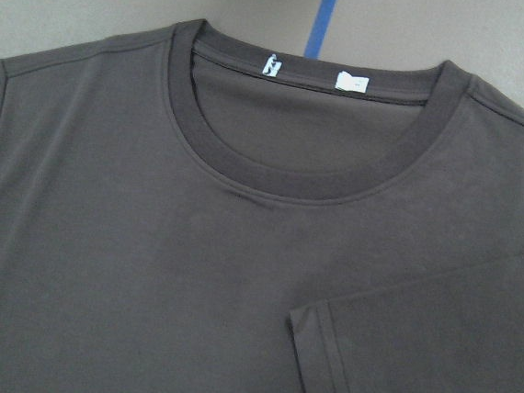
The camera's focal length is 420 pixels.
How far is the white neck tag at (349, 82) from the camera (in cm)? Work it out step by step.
True span ≈ 1.9 cm
Edges: (337, 79), (366, 87)
Span in pixels = √((366 − 337)² + (87 − 79)²) = 30 px
Depth = focal length × true span / span in pixels = 420 × 1.9 / 30 = 26.6 cm
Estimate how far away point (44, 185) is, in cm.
27.8
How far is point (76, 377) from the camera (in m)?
0.238
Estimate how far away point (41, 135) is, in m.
0.290
